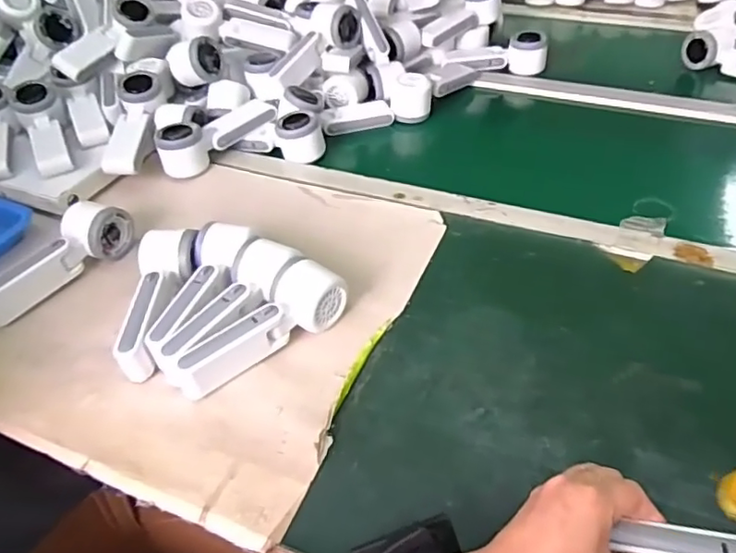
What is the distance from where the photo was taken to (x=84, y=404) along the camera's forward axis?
50.5cm

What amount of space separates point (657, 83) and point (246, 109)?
932mm

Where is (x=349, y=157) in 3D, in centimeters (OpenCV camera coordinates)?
(-2.8, -18.1, 88.8)

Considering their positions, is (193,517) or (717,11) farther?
(717,11)

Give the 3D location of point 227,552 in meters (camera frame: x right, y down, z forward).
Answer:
(-0.240, 0.470, 0.996)

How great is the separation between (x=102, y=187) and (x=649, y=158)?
6.077 feet

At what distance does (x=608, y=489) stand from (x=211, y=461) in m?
0.286

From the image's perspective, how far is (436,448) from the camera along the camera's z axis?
0.463 metres

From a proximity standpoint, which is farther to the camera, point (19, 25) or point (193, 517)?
point (19, 25)

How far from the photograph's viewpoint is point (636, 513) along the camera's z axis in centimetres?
35.8

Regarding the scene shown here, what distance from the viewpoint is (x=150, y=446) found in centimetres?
47.3

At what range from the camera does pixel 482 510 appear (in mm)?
426

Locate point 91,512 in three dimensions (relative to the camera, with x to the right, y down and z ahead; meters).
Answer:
(-0.350, 0.299, 0.739)

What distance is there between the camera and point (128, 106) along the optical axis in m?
0.781

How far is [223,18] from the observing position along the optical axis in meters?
0.865

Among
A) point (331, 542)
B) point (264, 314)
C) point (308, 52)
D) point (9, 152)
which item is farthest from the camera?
point (308, 52)

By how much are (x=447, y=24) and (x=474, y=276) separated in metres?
0.533

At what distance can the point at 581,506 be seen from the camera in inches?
13.30

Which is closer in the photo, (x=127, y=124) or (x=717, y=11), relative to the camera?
(x=127, y=124)

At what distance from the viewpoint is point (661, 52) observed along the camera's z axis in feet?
4.024

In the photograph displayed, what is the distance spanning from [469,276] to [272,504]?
0.976 feet

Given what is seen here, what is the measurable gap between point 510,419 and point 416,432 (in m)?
0.079

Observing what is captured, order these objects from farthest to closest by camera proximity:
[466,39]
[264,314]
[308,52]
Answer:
[466,39] → [308,52] → [264,314]
